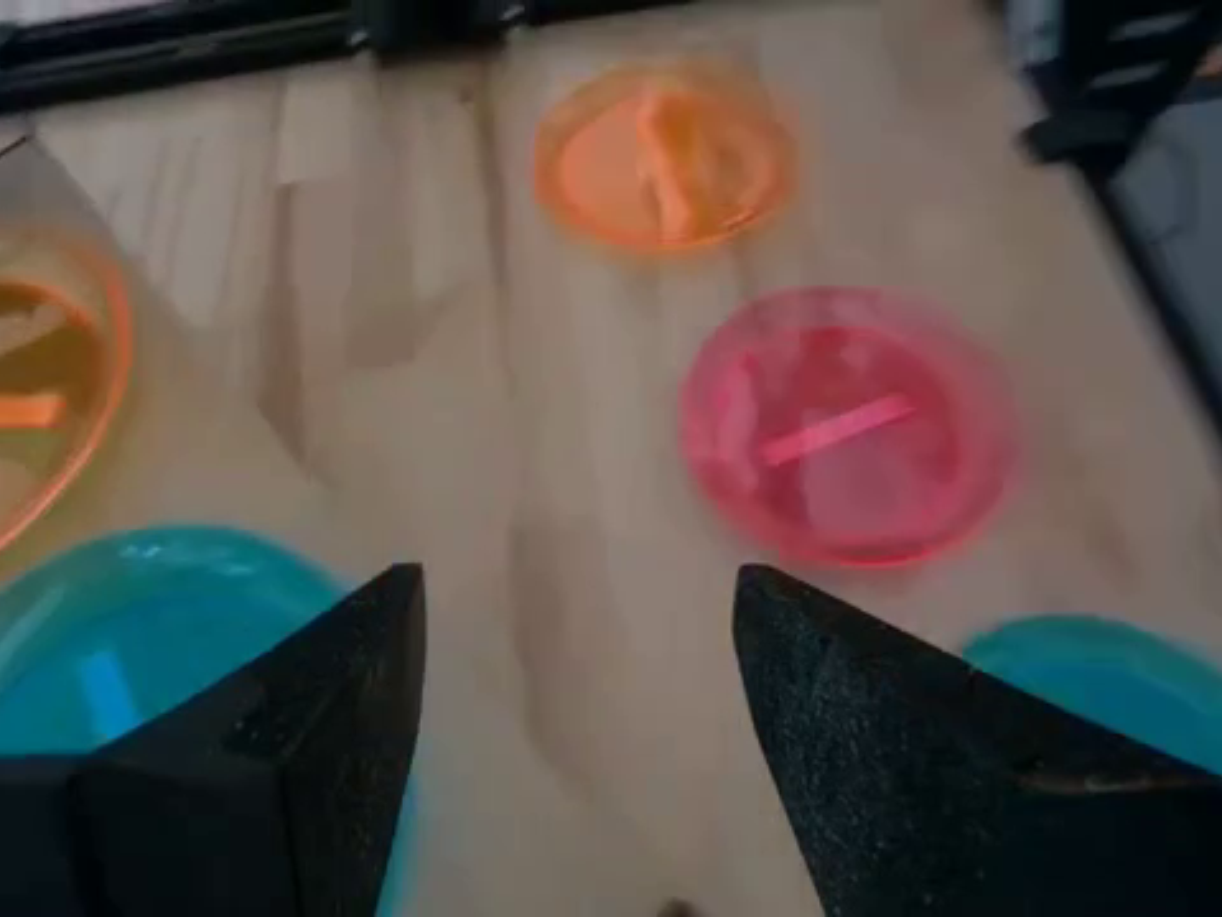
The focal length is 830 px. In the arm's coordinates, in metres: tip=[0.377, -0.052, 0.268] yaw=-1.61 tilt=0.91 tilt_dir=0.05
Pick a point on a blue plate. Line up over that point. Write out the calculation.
Blue plate: pixel (1083, 661)
Going straight down, the gripper lands at: (630, 860)
Offset right in the picture: about 0.199 m
Offset up in the picture: about 0.073 m
Picture right, in the arm's axes = (cos(yaw), sin(yaw)) = (cos(-1.61), sin(-1.61)) = (-0.039, -0.999)
Picture up, in the arm's axes = (-sin(yaw), cos(yaw)) = (0.999, -0.039)
Move = offset right * picture right + offset up * picture up = 0.199 * (-0.039, -0.999) + 0.073 * (0.999, -0.039) = (0.065, -0.202) m
New position = tip + move = (0.377, -0.052) + (0.065, -0.202) = (0.442, -0.254) m
Length of the move = sqrt(0.065^2 + (-0.202)^2) = 0.212 m
Already lined up (within 0.02 m)? 0.212 >= 0.02, so no
